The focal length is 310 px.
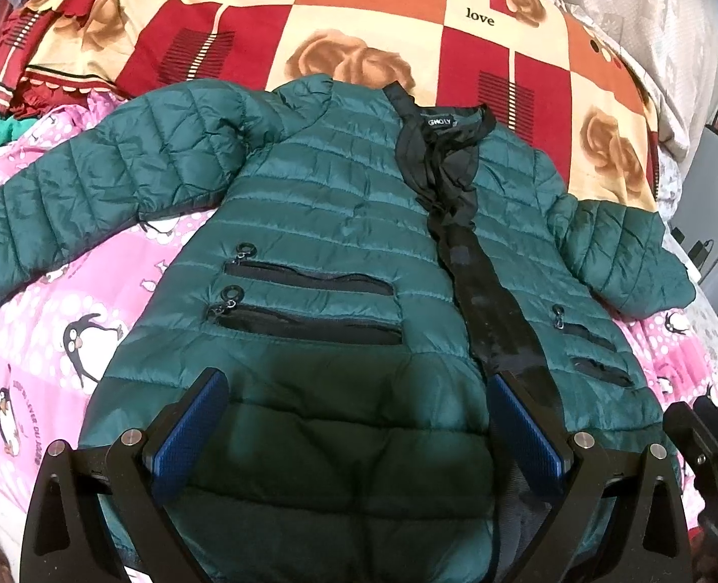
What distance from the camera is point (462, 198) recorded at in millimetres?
351

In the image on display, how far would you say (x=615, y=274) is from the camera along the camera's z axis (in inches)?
12.39

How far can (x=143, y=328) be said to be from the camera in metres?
0.149

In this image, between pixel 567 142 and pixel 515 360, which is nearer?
pixel 515 360

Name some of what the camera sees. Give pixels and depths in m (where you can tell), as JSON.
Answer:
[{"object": "pink penguin-print sheet", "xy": [48, 323]}, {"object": "dark green quilted jacket", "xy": [321, 222], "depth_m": 0.250}]

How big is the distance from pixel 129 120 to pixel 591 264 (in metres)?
0.580

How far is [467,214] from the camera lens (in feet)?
1.110

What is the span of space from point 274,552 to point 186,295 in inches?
5.82

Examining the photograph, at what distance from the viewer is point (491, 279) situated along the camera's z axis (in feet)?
0.832

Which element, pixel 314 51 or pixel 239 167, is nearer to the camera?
pixel 239 167

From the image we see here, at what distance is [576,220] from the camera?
14.53 inches

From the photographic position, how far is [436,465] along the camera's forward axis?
0.403 feet

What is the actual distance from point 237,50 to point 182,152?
300 mm

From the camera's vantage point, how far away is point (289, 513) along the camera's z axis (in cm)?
10.0

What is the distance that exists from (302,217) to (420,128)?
23.9 cm

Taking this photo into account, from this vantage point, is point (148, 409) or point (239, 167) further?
point (239, 167)

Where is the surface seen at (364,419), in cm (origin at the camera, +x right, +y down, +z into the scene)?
(0.2, 5.8, 13.2)

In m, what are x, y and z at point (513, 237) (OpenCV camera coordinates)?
(0.196, -0.068, 0.359)
